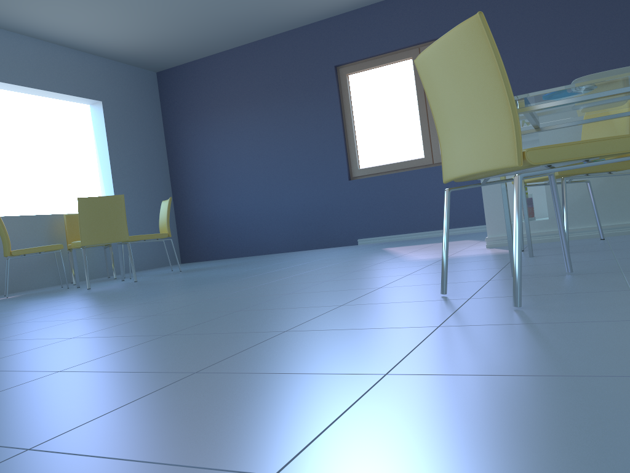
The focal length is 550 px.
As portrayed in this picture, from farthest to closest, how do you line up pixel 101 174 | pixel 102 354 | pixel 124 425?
pixel 101 174 → pixel 102 354 → pixel 124 425

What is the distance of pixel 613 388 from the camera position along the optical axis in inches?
27.0

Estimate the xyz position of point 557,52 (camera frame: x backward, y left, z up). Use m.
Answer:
(-4.99, -2.22, 1.68)

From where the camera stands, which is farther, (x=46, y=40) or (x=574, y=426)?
(x=46, y=40)

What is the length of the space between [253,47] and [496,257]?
4.71 m

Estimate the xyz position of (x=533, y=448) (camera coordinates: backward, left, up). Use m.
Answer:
(-0.55, -0.22, -0.21)

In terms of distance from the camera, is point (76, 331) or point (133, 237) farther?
point (133, 237)

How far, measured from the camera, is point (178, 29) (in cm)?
576

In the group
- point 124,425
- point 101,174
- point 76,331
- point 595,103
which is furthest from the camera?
point 101,174

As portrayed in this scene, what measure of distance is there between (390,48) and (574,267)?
170 inches

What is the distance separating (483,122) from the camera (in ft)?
4.48

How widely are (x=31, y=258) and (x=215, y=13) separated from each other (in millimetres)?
2997

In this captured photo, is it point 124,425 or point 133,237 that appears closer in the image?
point 124,425

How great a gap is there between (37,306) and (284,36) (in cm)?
426

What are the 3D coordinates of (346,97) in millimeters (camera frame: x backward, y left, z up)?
(-5980, -341, 1521)

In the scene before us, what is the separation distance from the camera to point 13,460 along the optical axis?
703mm

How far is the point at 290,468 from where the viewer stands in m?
0.57

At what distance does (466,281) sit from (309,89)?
4644 mm

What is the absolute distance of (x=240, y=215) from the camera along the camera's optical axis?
6.65 meters

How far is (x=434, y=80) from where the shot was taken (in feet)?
4.96

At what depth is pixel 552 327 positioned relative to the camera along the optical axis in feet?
3.46

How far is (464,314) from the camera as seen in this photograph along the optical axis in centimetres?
129

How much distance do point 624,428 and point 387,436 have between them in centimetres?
25
